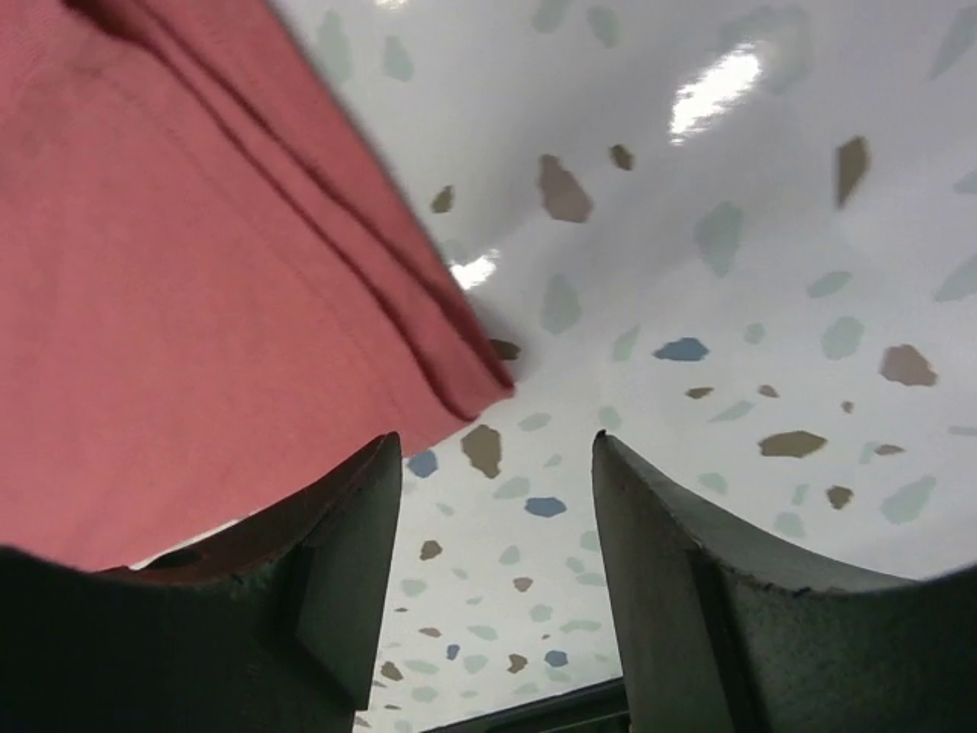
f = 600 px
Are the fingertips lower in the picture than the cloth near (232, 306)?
yes
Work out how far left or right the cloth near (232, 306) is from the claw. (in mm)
left 86 millimetres
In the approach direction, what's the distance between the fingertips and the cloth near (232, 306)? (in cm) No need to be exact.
about 6 centimetres
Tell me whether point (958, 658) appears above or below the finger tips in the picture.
below
